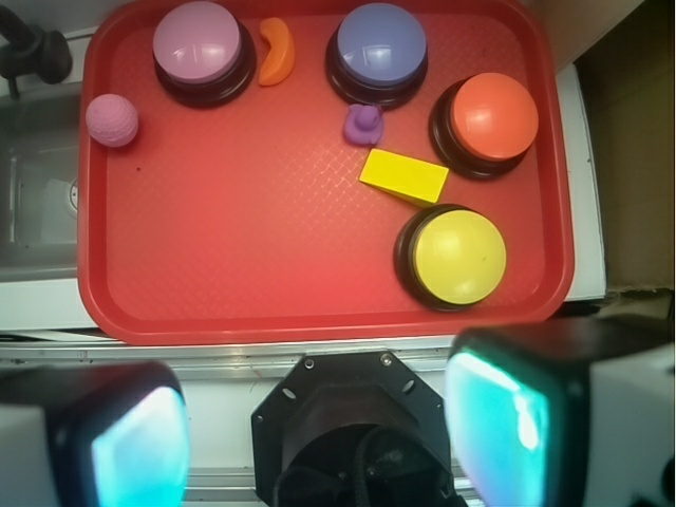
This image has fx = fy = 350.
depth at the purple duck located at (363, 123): 0.271 metres
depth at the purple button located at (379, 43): 0.263 metres
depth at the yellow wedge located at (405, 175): 0.277 metres
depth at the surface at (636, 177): 0.274 metres
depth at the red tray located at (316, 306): 0.286 metres
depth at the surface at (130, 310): 0.284 metres
